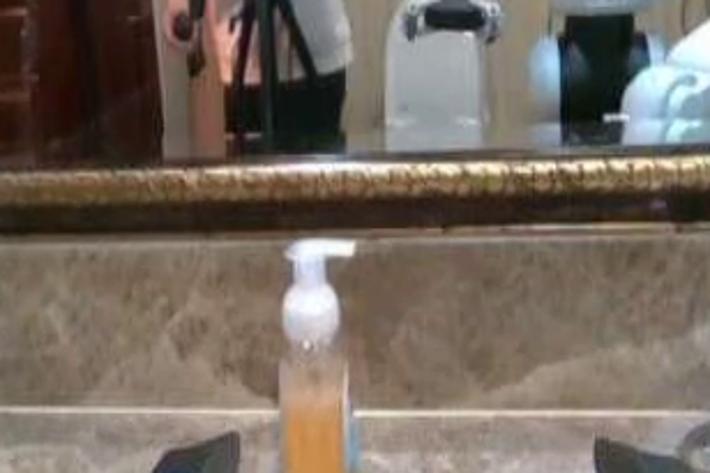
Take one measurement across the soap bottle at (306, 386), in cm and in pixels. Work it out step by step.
Real size: about 4.7 cm
Opposite edges: (280, 386), (346, 386)
Apparent size = 346 - 280 = 66 px
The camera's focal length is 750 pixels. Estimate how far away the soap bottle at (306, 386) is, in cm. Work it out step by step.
Distance from the camera = focal length * real size / apparent size = 750 * 4.7 / 66 = 53.4 cm
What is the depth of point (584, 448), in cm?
57.9
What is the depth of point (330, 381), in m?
0.519
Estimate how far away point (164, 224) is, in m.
0.627
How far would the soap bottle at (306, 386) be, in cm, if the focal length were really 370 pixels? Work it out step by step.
Distance from the camera = focal length * real size / apparent size = 370 * 4.7 / 66 = 26.3 cm
